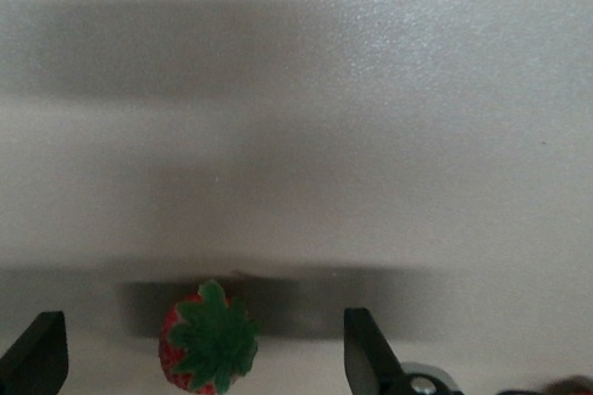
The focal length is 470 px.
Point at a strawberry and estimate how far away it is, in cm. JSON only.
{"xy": [208, 348], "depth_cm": 14.6}
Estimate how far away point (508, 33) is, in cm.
13.5
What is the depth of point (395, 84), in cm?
14.0
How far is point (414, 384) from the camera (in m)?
0.104
